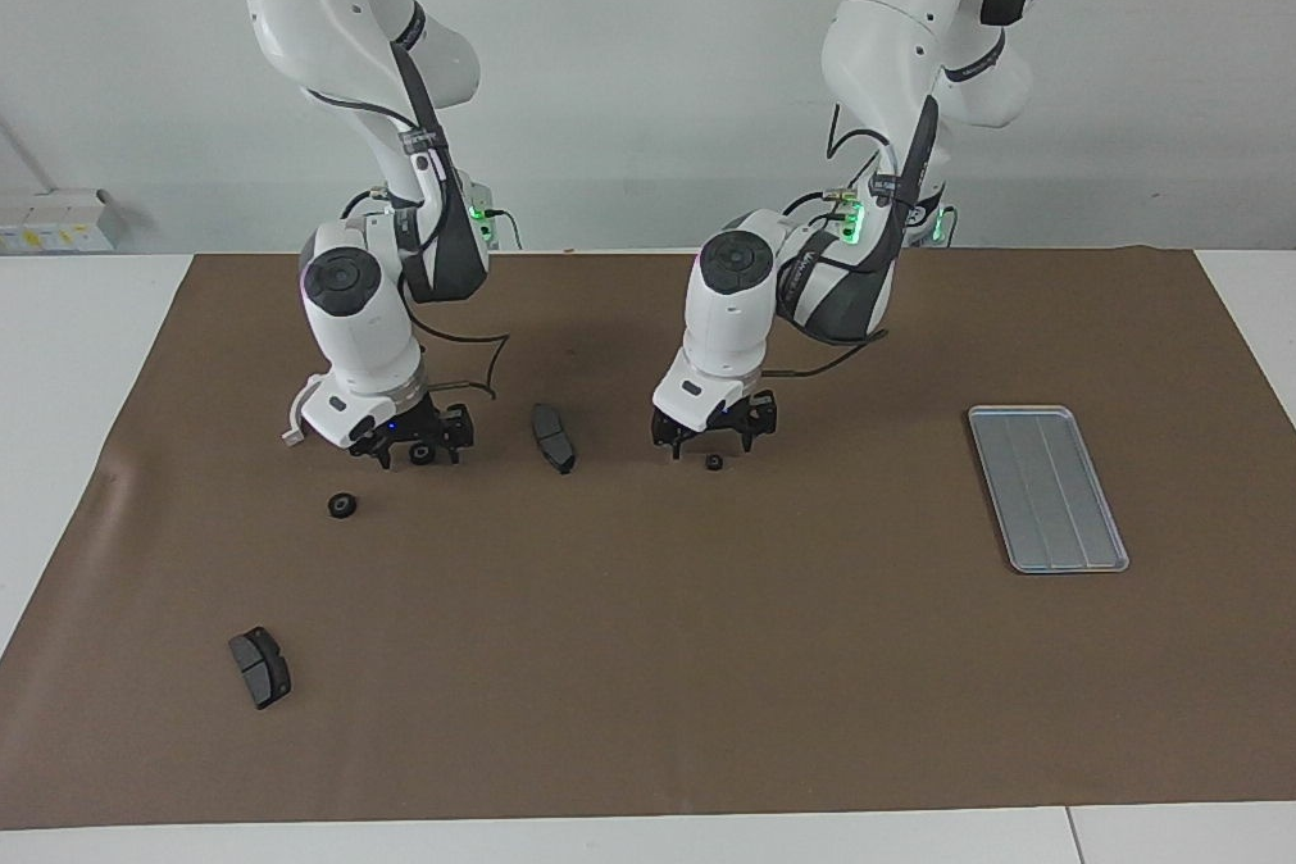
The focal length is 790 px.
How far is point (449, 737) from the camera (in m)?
0.817
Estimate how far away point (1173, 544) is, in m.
0.966
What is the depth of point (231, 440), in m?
1.025
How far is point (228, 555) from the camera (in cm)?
93.1
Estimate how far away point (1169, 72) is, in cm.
174.3
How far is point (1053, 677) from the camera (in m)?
0.864
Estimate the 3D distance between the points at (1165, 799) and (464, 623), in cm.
75.7
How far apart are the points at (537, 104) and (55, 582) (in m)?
1.261
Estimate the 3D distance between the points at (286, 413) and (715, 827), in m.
0.733
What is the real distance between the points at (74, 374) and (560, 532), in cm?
72.2
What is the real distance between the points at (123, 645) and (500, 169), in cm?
130.7
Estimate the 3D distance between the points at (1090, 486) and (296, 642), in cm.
97.3
